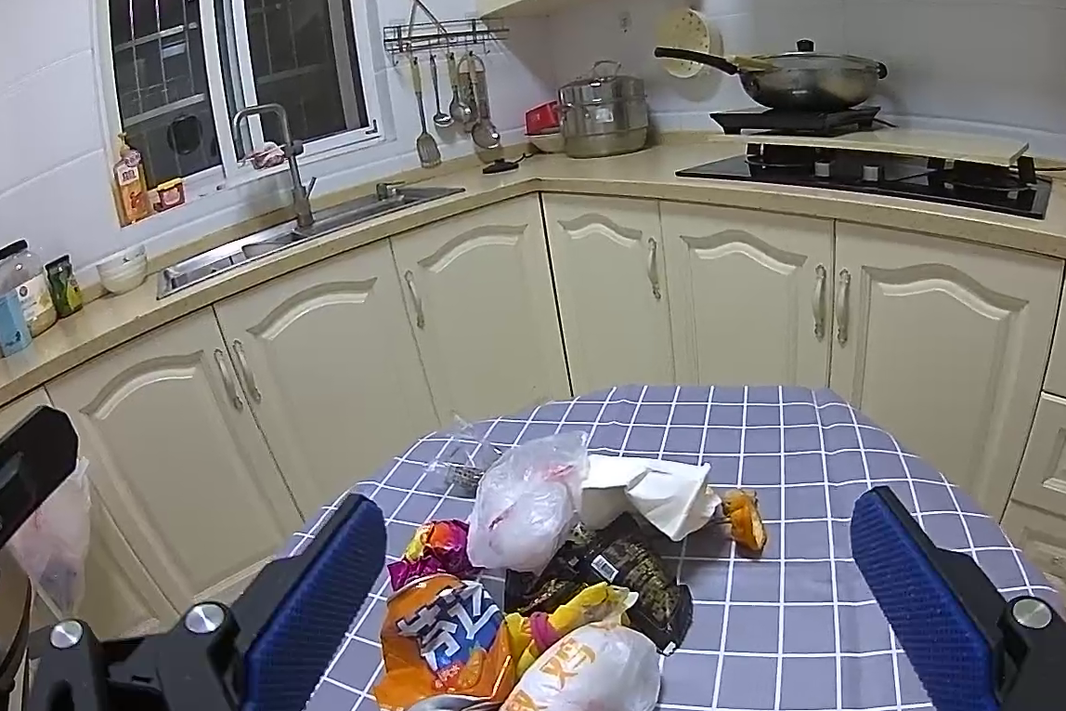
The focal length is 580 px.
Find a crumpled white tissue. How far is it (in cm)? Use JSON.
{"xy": [651, 489], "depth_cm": 34.5}
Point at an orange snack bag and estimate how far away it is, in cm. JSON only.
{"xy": [442, 653], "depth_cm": 27.7}
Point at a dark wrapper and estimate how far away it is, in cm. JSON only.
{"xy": [622, 579], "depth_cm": 33.0}
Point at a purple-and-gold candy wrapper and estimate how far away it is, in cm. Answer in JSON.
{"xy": [442, 538], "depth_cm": 36.1}
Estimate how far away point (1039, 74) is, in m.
0.948
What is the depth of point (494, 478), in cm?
39.4
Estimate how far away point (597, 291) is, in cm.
145.5
